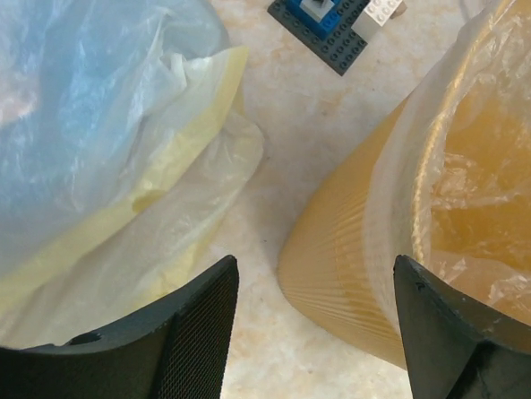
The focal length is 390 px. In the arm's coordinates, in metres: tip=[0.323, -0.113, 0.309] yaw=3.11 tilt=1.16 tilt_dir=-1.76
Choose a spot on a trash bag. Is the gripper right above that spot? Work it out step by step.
Trash bag: pixel (84, 89)
Going straight down, the gripper lands at: (227, 299)
Offset right in the image ≈ -0.119 m
Offset up in the image ≈ 0.123 m
Image right, in the arm's axes = (cos(yaw), sin(yaw)) = (cos(3.11), sin(3.11)) = (-1.000, 0.032)
Image up, in the arm's axes = (-sin(yaw), cos(yaw)) = (-0.032, -1.000)
Move = offset right * image right + offset up * image up = -0.119 * (-1.000, 0.032) + 0.123 * (-0.032, -1.000) = (0.115, -0.127) m
New position = tip + move = (0.323, -0.113) + (0.115, -0.127) = (0.438, -0.240) m
Length of the move = sqrt(0.115^2 + (-0.127)^2) = 0.171 m
Lined up (within 0.02 m)? 0.171 >= 0.02, so no
